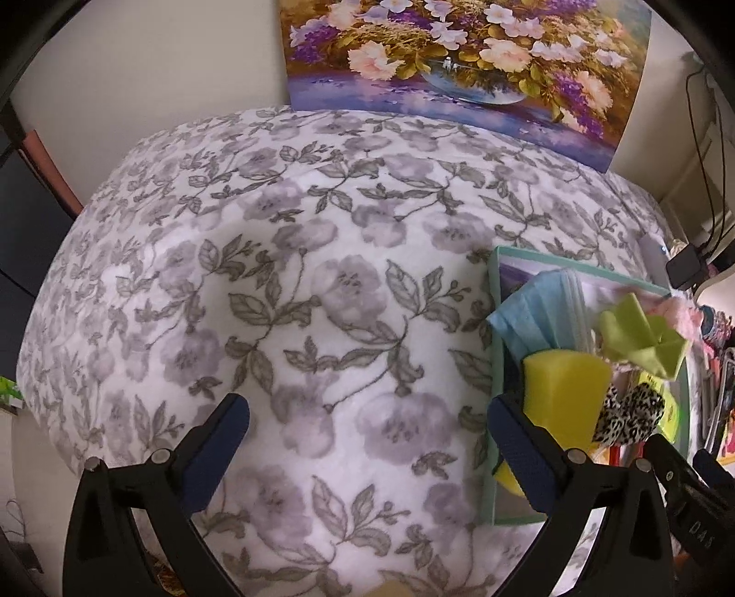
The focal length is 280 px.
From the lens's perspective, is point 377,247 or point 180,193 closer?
point 377,247

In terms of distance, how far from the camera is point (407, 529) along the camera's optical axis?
0.556ft

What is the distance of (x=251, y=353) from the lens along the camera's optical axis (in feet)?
0.760

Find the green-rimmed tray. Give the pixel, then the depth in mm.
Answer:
[496, 284], 223 mm

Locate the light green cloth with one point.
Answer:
(638, 335)

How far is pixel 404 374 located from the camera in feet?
0.724

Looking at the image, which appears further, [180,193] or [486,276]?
[180,193]

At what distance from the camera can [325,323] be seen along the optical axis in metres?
0.240

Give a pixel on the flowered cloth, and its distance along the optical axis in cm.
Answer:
(275, 275), 26.2 cm

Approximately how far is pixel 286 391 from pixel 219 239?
0.637 feet

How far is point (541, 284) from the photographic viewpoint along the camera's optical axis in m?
0.169

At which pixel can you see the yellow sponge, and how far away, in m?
(565, 391), 0.129 m

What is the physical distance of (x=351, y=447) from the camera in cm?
19.9

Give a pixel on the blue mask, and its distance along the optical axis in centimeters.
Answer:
(537, 312), 17.0 centimeters

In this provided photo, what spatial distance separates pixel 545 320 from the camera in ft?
0.551

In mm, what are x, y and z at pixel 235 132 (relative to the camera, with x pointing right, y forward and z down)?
(-236, 390, -330)

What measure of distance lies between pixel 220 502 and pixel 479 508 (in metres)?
0.214

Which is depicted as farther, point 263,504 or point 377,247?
point 377,247

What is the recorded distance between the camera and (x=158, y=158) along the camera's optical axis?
396 mm

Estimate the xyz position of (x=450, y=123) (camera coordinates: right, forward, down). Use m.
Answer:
(0.138, 0.368, -0.313)

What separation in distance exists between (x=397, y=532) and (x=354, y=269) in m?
0.230

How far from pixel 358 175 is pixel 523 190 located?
215 millimetres
